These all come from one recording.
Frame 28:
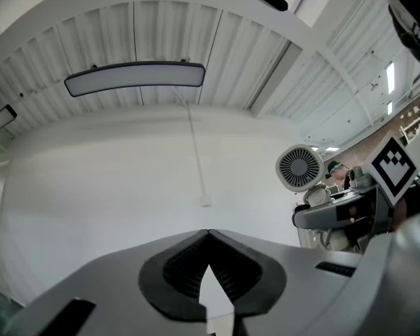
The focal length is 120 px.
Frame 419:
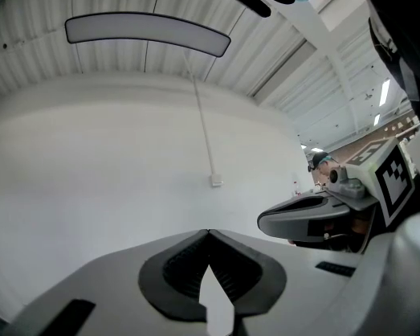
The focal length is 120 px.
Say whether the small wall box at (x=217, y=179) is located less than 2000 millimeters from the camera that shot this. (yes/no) yes
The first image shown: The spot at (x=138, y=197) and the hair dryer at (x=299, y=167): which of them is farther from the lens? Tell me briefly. The spot at (x=138, y=197), I'd say.
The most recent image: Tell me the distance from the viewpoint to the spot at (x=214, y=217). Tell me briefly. I'd say 818 millimeters.
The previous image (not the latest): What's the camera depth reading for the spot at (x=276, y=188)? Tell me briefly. It's roughly 1144 millimeters from the lens.
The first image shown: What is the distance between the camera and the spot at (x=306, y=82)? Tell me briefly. Somewhere near 1134 millimeters.
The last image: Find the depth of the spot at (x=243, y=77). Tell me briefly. Roughly 1248 millimeters from the viewpoint.
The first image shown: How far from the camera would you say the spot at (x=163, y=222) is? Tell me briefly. Around 823 millimeters.
